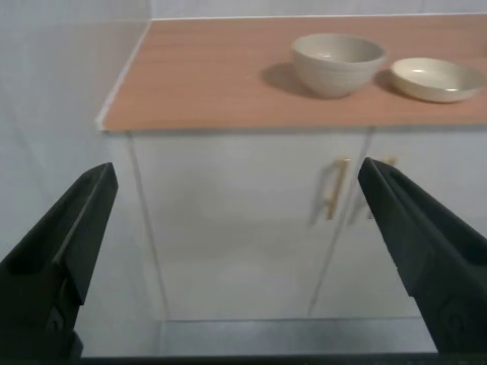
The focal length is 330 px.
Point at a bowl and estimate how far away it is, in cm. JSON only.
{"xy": [323, 62], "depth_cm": 48.7}
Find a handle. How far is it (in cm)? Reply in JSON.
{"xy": [343, 162], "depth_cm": 56.6}
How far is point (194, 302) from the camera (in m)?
0.911
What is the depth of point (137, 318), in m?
0.704
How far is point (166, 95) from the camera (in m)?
0.543
